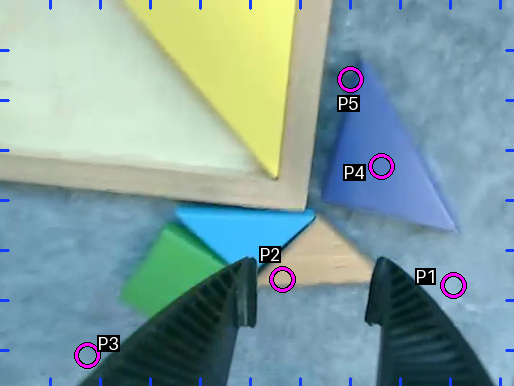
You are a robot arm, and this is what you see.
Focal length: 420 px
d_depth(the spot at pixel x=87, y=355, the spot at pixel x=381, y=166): 5 cm
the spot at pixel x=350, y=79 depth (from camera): 14 cm
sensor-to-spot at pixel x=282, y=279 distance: 15 cm
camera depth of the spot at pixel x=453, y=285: 16 cm
